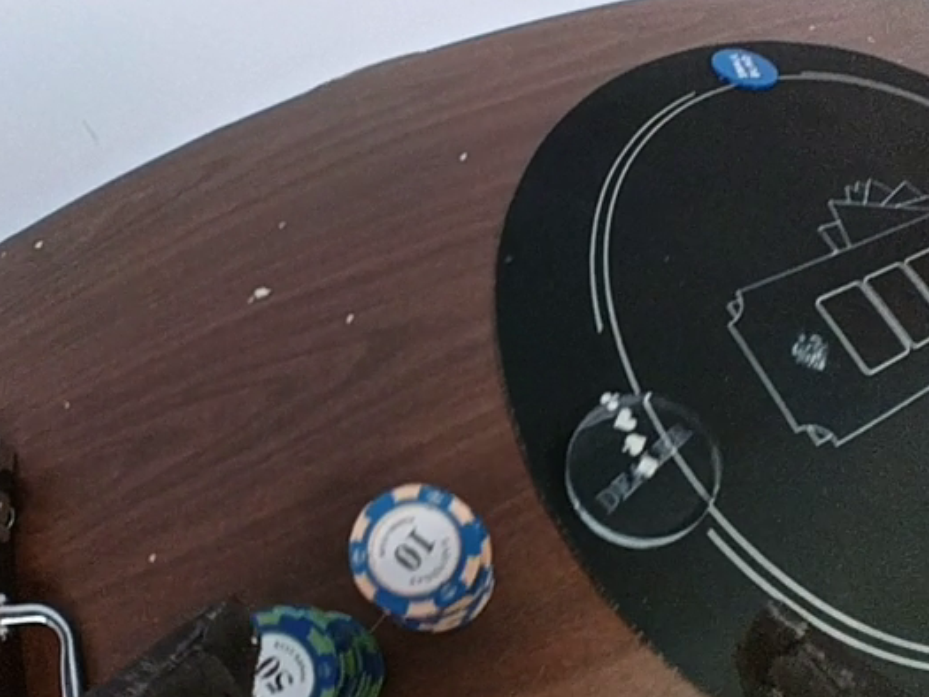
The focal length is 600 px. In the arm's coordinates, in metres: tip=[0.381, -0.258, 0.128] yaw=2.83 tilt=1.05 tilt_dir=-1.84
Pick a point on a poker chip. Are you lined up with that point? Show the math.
Poker chip: at (418, 542)
Spot straight below the gripper: (520, 676)
Error right in the picture ~ -0.028 m
Error up in the picture ~ 0.036 m
Picture right, in the arm's axes = (cos(yaw), sin(yaw)) = (cos(2.83), sin(2.83)) = (-0.952, 0.307)
Picture up, in the arm's axes = (-sin(yaw), cos(yaw)) = (-0.307, -0.952)
Move = error right * picture right + error up * picture up = -0.028 * (-0.952, 0.307) + 0.036 * (-0.307, -0.952) = (0.016, -0.043) m
Goal = tip + move = (0.381, -0.258) + (0.016, -0.043) = (0.397, -0.301) m
Distance to move = sqrt(0.016**2 + (-0.043)**2) = 0.046 m
Lined up (within 0.02 m)? 0.046 >= 0.02, so no
